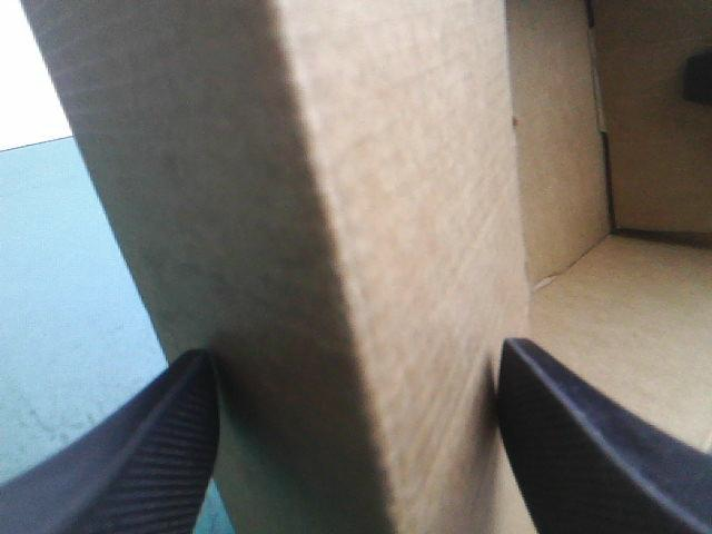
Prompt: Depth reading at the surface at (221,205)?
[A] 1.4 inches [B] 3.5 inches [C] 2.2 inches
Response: B

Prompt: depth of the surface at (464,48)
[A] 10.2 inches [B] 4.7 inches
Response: B

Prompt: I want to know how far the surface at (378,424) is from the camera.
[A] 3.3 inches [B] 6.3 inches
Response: A

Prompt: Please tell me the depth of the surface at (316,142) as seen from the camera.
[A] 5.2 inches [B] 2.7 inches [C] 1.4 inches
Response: B

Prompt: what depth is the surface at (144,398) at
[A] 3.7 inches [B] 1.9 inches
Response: A

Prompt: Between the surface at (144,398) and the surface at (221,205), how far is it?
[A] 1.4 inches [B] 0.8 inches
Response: A

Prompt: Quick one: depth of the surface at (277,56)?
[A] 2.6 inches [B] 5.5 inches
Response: A

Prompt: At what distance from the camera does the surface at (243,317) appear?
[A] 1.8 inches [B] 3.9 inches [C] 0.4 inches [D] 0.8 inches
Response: B

